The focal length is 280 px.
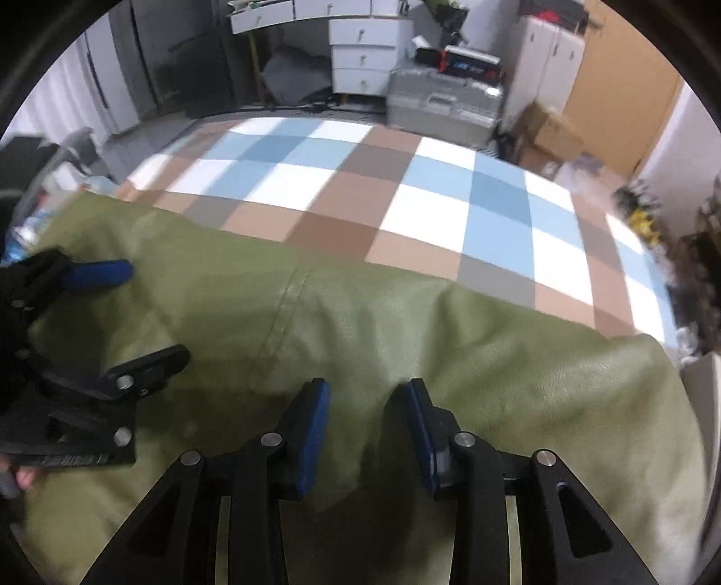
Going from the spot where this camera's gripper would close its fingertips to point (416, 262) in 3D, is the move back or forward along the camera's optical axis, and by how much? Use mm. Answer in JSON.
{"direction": "forward", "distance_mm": 59}

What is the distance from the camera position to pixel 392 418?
0.11m

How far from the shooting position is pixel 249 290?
0.473 ft

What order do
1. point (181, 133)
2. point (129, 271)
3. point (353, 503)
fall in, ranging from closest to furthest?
point (353, 503) → point (129, 271) → point (181, 133)

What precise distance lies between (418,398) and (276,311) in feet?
0.27

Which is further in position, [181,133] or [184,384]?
[181,133]

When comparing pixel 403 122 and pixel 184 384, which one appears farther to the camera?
pixel 403 122

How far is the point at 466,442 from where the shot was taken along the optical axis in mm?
73

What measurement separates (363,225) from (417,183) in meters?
0.08

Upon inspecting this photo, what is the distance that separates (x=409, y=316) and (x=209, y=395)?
4.30 inches

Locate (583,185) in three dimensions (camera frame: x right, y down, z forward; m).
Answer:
(1.046, -0.604, 0.954)

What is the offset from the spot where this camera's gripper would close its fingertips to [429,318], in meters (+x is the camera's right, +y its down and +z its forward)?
(0.030, -0.032, 0.009)

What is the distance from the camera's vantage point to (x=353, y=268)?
0.15 meters

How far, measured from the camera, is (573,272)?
19.2 cm

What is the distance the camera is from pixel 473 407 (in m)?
0.11

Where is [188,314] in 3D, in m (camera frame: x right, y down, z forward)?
(-0.105, 0.003, 0.139)

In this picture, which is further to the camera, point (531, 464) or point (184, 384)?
point (184, 384)

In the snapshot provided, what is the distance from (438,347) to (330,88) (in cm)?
153.1

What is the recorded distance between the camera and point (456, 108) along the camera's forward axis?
2.679 feet

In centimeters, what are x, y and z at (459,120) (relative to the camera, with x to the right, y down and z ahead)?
(35.0, -72.5, 85.4)

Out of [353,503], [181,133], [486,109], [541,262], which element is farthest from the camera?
[181,133]

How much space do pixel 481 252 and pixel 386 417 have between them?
0.14 m

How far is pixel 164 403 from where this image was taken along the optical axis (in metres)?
0.12

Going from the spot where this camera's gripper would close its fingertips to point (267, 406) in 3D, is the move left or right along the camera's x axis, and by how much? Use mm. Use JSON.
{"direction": "left", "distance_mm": 47}

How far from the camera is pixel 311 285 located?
145 millimetres

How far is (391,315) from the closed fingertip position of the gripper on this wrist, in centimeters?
3.6

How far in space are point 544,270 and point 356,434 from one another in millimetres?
186
